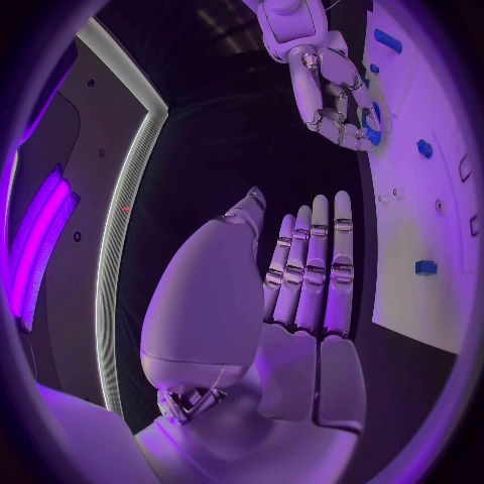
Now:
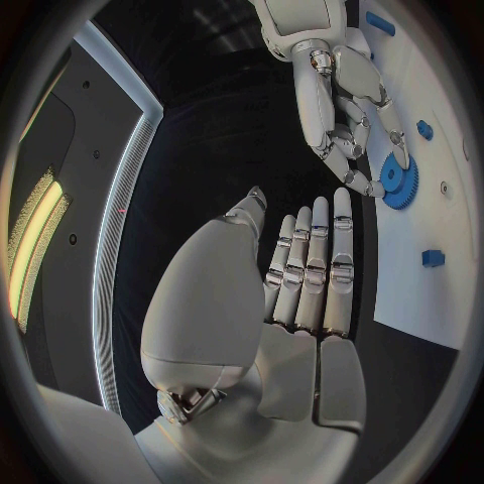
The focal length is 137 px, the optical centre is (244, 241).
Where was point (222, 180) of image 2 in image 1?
[227, 182]
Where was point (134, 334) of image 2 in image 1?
[137, 331]
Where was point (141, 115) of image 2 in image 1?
[146, 114]
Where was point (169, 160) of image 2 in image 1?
[174, 160]
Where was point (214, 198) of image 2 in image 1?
[219, 198]
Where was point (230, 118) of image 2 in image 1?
[235, 119]
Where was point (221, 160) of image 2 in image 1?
[226, 161]
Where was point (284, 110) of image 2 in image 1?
[289, 112]
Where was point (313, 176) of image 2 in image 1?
[316, 180]
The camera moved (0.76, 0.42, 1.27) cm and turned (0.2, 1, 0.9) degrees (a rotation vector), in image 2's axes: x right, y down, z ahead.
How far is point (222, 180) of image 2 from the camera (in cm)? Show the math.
In image 1: (227, 182)
Lens distortion: too large to triangulate
Estimated depth ≈ 69.4 cm
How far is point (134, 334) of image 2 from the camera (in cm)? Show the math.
In image 1: (137, 331)
Lens distortion: too large to triangulate
Estimated depth ≈ 70.6 cm
